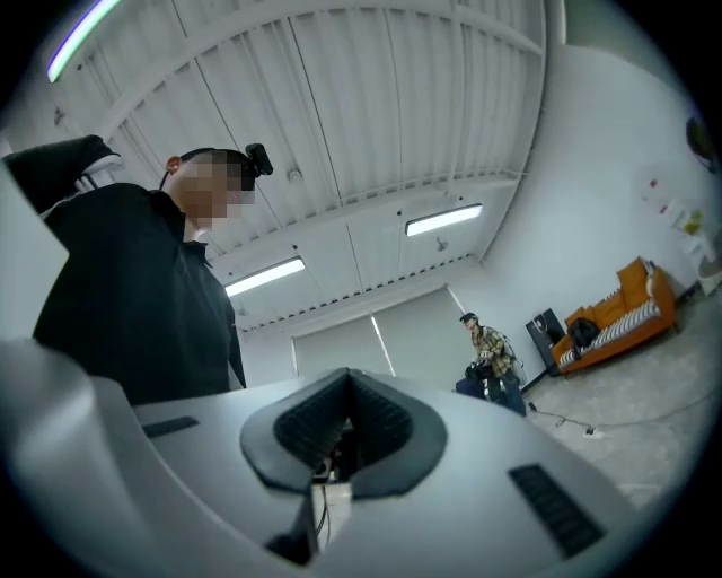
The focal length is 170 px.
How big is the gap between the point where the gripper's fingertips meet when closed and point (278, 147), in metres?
1.790

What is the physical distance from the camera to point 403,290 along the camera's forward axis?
3.407 m

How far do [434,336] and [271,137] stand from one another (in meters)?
3.700

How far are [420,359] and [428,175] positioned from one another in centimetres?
290.2

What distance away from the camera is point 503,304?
110.34 inches

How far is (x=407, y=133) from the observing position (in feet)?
4.321

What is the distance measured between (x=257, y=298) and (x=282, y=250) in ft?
3.818

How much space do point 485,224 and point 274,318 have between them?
463.5 centimetres

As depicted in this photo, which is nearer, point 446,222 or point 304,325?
point 446,222

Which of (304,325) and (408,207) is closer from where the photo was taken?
(408,207)

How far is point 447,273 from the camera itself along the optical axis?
3.413 m

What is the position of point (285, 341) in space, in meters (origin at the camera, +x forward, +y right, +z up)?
(3.317, -1.393, -1.148)

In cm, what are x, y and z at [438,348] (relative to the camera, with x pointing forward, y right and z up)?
(286.1, 158.5, -115.0)

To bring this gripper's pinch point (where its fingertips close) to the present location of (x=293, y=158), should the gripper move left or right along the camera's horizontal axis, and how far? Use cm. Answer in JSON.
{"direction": "left", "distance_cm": 53.3}

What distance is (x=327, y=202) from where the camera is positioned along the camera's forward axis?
5.769ft

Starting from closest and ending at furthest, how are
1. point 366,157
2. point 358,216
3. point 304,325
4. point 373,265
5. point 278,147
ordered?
point 278,147 → point 366,157 → point 358,216 → point 373,265 → point 304,325

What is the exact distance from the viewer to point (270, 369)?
3.058 meters

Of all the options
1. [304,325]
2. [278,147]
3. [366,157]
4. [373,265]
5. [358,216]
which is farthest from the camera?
[304,325]

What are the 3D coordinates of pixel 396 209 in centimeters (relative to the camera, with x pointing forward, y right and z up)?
(203.9, 56.0, 99.1)

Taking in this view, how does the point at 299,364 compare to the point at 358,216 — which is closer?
the point at 358,216

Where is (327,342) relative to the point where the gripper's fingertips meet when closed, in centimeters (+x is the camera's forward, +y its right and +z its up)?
(318.7, -49.9, -107.5)

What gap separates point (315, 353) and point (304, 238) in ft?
7.445

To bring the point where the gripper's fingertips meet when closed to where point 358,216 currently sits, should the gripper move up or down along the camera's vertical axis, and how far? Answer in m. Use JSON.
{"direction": "up", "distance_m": 0.836}

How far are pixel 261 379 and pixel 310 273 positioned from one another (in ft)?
8.065

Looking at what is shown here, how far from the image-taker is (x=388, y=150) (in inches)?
56.53

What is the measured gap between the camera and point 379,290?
3424 mm

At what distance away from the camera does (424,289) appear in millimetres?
3395
